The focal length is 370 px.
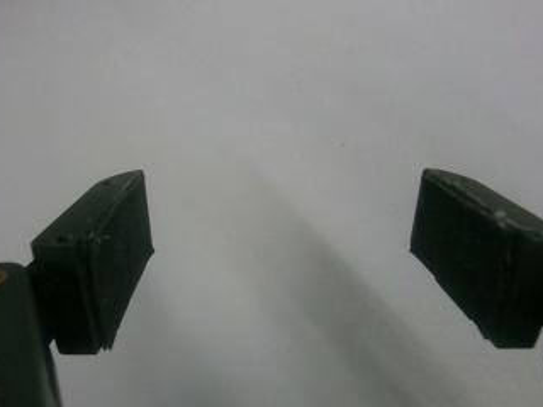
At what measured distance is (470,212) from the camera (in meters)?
0.081

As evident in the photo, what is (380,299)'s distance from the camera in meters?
0.138

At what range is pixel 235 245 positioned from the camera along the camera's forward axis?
0.503ft

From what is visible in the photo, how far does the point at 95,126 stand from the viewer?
19.1 centimetres

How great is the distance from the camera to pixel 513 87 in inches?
6.89

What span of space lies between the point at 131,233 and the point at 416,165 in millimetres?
123

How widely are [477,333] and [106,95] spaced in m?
0.206

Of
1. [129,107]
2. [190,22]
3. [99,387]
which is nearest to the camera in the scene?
[99,387]

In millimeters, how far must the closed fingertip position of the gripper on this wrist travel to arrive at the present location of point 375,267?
51

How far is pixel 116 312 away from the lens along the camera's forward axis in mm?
79

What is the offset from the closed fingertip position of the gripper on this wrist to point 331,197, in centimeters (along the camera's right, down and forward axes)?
(2.2, -0.9, 4.6)

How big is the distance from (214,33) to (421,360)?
196 millimetres

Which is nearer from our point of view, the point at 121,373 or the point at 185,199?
the point at 121,373

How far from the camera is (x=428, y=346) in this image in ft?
0.423

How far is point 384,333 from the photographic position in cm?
13.2

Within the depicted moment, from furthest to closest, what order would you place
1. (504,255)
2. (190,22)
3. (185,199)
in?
(190,22) > (185,199) > (504,255)

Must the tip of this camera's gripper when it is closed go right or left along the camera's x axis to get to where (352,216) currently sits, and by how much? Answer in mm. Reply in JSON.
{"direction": "right", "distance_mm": 29}

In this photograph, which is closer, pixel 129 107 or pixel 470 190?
pixel 470 190

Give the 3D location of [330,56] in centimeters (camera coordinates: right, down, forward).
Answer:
(3.1, -7.8, 19.6)

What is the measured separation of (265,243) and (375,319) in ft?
0.166

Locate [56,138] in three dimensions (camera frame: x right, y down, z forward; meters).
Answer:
(-0.114, -0.035, 0.190)

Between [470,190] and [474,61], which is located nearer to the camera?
[470,190]

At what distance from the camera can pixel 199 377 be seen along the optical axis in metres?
0.131

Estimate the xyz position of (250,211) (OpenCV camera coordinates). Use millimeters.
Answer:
(-9, 3, 160)

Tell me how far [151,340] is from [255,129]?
10.4 centimetres

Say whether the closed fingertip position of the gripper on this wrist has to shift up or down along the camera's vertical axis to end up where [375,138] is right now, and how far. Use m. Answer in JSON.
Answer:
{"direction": "up", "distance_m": 0.036}
